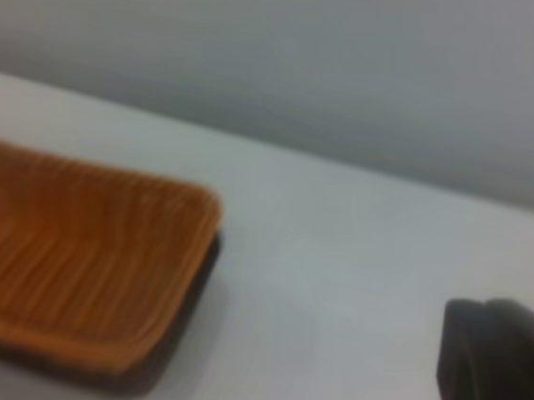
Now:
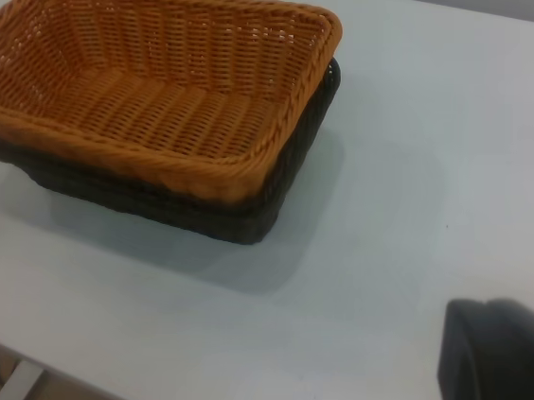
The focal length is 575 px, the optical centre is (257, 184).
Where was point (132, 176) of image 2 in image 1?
[20, 353]
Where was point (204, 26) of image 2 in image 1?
[96, 192]
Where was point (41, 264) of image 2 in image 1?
out of view
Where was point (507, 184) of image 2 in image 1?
[362, 334]
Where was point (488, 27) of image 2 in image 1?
[348, 182]
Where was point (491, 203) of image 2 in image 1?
[349, 352]
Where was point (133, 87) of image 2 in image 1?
[25, 240]
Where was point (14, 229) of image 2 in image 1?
out of view
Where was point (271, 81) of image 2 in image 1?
[158, 241]
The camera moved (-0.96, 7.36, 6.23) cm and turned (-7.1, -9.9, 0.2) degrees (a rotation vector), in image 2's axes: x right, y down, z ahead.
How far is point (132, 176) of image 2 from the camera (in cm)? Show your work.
Same point in image 1: (20, 353)
Lens distortion: small
Without the rotation = (20, 353) rotated by (7.1, 9.9, -0.2) degrees = (135, 272)
Shift in y = 272 - 176 = 96 px
Pixels from centre = 272 - 184 = 88 px
Depth = (focal length · move down - pixels from centre · move ahead) / shift = (575 · 7.36 - 88 · 6.23) / 96 = (4232 - 548.24) / 96 = 3683.76 / 96 = 38.4 cm
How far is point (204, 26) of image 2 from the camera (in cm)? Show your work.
Same point in image 1: (96, 192)
Lens distortion: small
Without the rotation = (96, 192) rotated by (7.1, 9.9, -0.2) degrees = (199, 122)
Shift in y = 122 - 26 = 96 px
Pixels from centre = 122 - 184 = -62 px
Depth = (focal length · move down - pixels from centre · move ahead) / shift = (575 · 7.36 - (-62) · 6.23) / 96 = (4232 - (-386.26)) / 96 = 4618.26 / 96 = 48.1 cm
